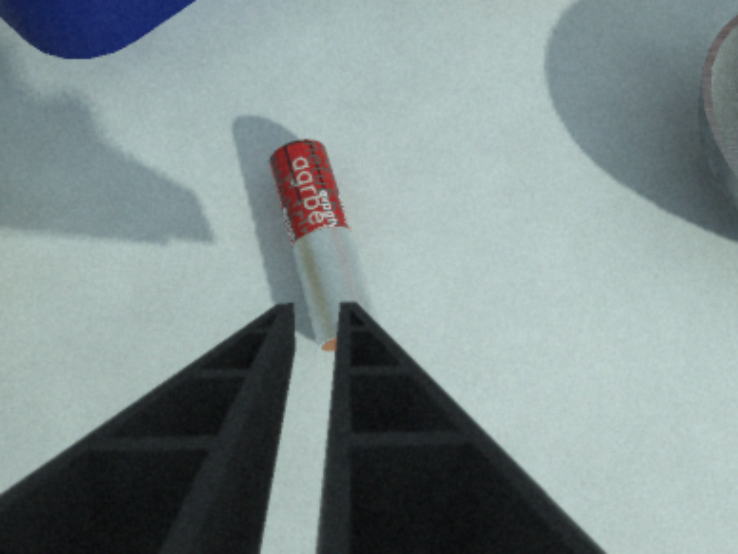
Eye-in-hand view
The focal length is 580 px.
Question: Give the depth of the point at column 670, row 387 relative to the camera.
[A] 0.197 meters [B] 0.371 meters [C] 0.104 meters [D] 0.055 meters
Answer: A

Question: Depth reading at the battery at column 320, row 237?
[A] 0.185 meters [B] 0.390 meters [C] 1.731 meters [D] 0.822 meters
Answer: A

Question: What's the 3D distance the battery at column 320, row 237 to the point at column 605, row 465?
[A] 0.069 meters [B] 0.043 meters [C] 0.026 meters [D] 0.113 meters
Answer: D

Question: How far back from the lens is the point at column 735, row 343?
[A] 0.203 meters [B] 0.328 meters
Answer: A

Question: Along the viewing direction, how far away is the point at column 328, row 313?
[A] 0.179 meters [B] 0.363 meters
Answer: A

